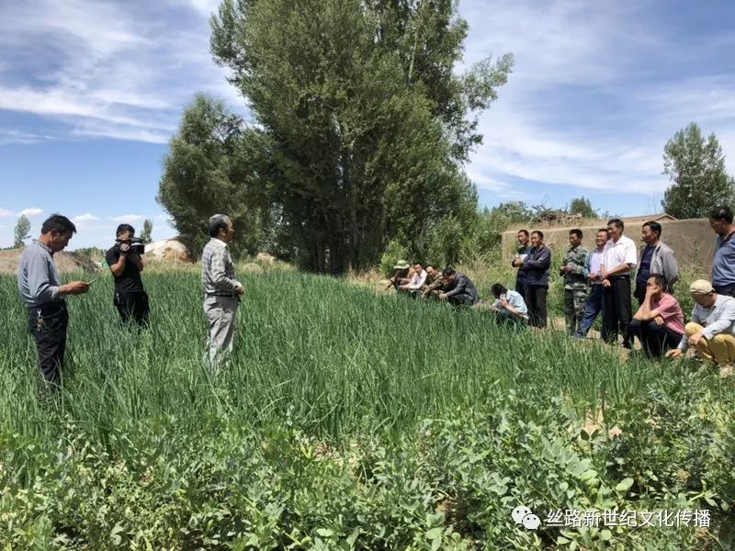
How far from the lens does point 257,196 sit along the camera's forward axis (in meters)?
18.5

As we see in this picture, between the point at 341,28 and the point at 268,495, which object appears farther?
the point at 341,28

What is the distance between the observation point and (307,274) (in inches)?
496

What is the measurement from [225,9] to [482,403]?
63.7 ft

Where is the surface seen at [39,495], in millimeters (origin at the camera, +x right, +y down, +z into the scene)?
(-1370, 918, 2086)

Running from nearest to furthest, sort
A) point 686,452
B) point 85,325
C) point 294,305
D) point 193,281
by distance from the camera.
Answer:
point 686,452, point 85,325, point 294,305, point 193,281

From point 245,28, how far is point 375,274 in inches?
351

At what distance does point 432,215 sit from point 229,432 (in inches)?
523

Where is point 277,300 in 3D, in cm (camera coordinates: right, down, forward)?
(-130, 37, 728)

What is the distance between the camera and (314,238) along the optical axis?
1747 cm

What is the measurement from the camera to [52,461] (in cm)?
239

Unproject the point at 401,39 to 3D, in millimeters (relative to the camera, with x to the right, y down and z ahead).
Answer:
(1004, -7055, 14969)

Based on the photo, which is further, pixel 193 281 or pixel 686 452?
pixel 193 281

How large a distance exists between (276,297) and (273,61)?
345 inches

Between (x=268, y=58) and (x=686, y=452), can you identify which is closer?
(x=686, y=452)

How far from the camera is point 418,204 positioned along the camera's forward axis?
48.7ft

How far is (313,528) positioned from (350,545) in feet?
0.81

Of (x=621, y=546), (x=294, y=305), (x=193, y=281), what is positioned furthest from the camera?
(x=193, y=281)

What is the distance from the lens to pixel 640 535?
78.2 inches

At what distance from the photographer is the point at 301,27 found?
13266 mm

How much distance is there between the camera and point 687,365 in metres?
3.50

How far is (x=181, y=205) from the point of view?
23.1m

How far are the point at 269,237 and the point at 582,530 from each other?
74.0ft
